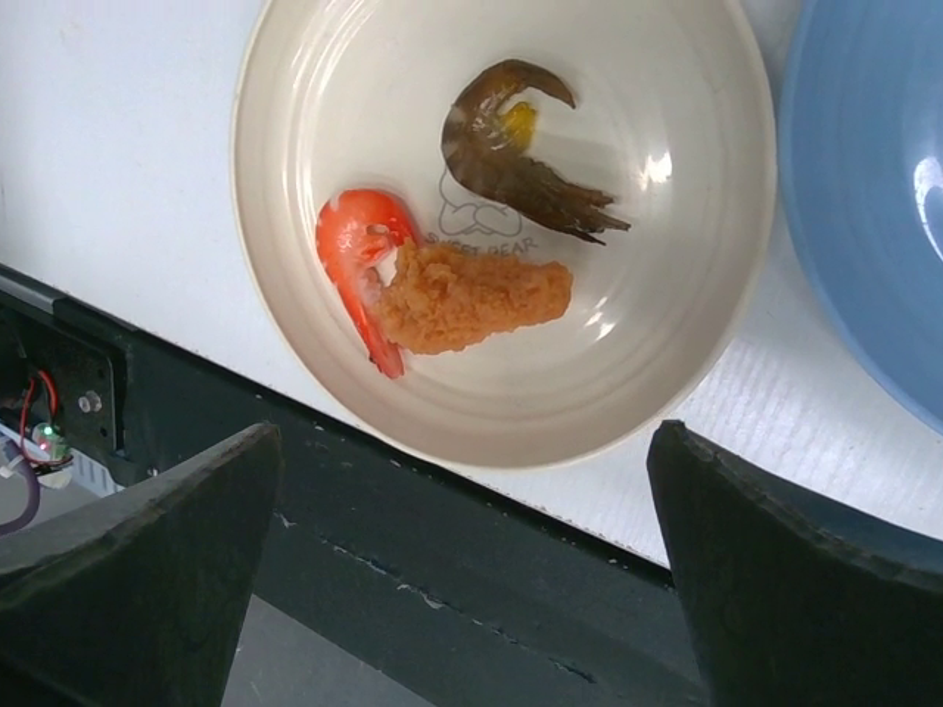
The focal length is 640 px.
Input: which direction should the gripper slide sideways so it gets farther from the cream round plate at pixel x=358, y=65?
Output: Right
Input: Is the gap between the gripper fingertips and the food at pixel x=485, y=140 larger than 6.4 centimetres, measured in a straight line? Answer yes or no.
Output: Yes
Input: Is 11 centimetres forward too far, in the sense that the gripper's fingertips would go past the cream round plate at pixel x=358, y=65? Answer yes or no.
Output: No
